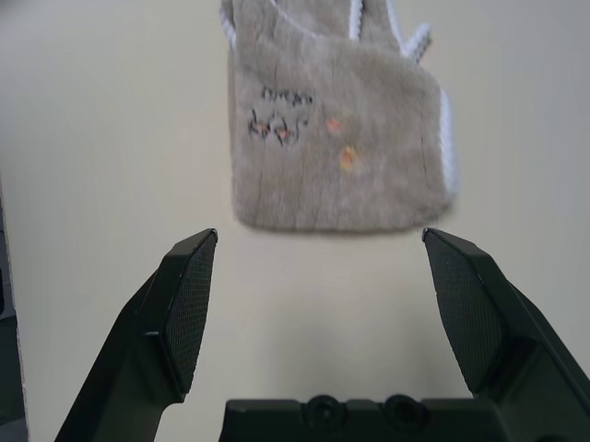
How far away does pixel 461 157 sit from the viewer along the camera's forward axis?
261mm

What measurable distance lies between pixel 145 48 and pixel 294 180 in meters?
0.169

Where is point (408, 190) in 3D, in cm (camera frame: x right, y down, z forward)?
(8.4, -2.2, 25.7)

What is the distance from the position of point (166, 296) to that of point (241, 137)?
19.0 cm

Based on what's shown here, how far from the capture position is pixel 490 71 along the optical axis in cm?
27.1

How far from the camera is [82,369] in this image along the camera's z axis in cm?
24.7

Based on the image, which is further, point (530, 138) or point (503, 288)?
point (530, 138)

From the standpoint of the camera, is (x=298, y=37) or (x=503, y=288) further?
(x=298, y=37)

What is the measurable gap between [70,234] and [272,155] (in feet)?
0.528

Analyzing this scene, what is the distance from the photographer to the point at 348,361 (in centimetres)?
24.4

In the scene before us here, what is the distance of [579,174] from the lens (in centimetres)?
25.1

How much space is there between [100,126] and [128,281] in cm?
12.3

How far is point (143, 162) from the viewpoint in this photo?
27.6cm

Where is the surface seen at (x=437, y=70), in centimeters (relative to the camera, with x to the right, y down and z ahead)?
(11.2, -11.5, 27.4)

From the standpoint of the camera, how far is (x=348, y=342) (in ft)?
0.807

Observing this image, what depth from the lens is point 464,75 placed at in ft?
0.893

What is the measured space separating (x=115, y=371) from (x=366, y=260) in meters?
0.202

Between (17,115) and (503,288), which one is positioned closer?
(503,288)

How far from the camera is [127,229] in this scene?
0.879 feet

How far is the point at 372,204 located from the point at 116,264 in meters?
0.190

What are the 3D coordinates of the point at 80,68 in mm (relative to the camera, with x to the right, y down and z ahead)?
(-168, -123, 289)
